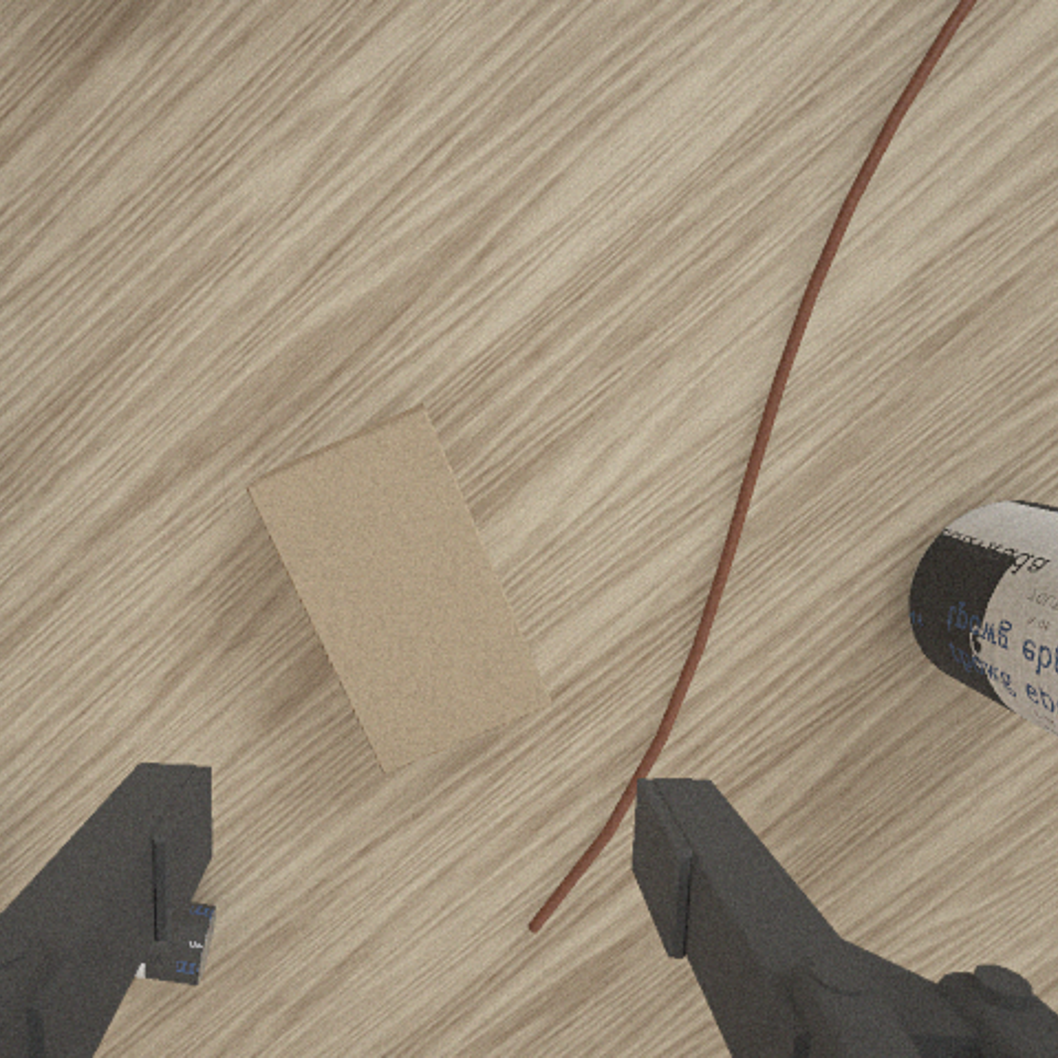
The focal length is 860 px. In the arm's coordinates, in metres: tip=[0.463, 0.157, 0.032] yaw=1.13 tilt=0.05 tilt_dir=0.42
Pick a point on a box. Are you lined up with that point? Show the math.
Box: pixel (400, 589)
Going straight down, the gripper lands at: (413, 591)
Error right in the image ≈ -0.004 m
Error up in the image ≈ 0.001 m
Image right, in the arm's axes = (cos(yaw), sin(yaw)) = (cos(1.13), sin(1.13)) = (0.427, 0.904)
Image up, in the arm's axes = (-sin(yaw), cos(yaw)) = (-0.904, 0.427)
Move = error right × image right + error up × image up = -0.004 × (0.427, 0.904) + 0.001 × (-0.904, 0.427) = (-0.003, -0.003) m
New position = tip + move = (0.463, 0.157) + (-0.003, -0.003) = (0.460, 0.154) m
Distance to move = √((-0.003)² + (-0.003)²) = 0.004 m
Lined up (within 0.02 m)? 0.004 < 0.02, so yes
